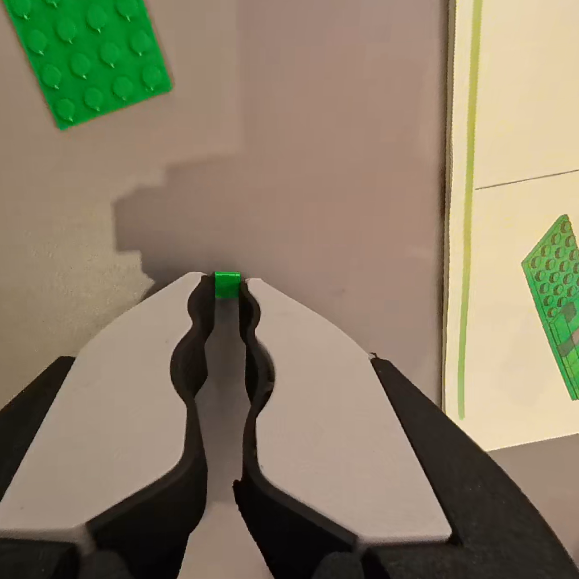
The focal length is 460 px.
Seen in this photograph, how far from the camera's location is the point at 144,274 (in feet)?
0.451

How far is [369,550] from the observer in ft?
0.203

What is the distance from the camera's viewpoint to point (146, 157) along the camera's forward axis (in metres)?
0.127

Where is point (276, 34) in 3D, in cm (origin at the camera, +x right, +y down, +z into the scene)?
(-0.5, -6.5, 12.4)

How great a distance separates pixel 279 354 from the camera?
95 millimetres

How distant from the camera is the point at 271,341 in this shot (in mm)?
99

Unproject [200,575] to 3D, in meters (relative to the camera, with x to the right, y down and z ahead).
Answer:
(-0.040, 0.123, 0.185)

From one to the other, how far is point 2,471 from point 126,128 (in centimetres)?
9.4

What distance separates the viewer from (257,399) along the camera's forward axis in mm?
99

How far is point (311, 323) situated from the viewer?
106 mm

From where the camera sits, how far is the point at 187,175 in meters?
0.130

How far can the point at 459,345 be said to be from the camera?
0.164 m

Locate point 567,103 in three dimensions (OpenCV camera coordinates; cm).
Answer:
(7.4, -5.0, 14.3)
